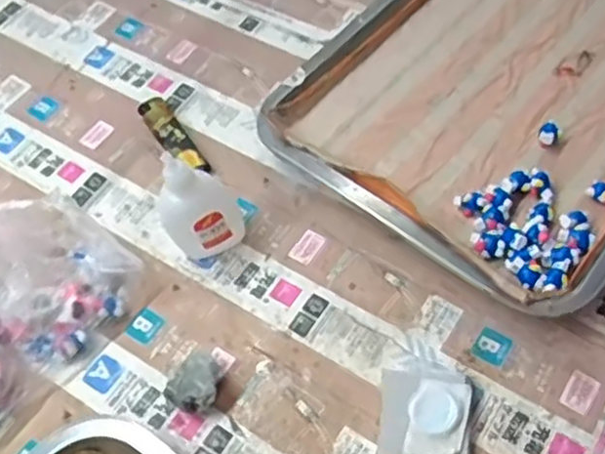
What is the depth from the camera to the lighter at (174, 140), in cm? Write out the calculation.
Edges: (155, 97), (207, 173)
True size across the view: about 6.7 cm
Apparent size = sqrt((207 - 155)^2 + (173 - 97)^2) = 92 px
Focal length: about 690 px
Distance from the camera = focal length * true size / apparent size = 690 * 6.7 / 92 = 50.2 cm
